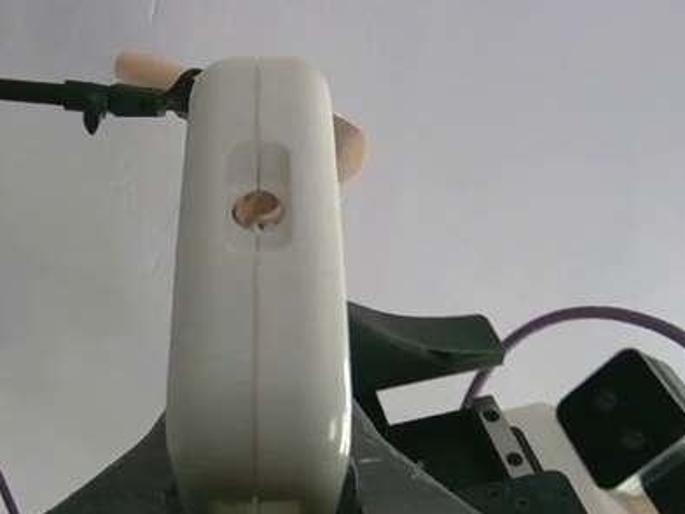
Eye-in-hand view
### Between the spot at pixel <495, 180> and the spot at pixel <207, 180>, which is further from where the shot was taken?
The spot at pixel <495, 180> is further.

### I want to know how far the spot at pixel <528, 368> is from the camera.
That's 83.6 cm.

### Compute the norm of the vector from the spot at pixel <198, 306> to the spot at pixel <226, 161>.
Best guess: 1.6 cm.

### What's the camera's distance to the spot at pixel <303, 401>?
That's 6.7 cm.

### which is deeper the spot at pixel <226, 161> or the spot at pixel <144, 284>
The spot at pixel <144, 284>, it's more distant.

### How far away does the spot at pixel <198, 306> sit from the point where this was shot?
Roughly 6.9 cm.

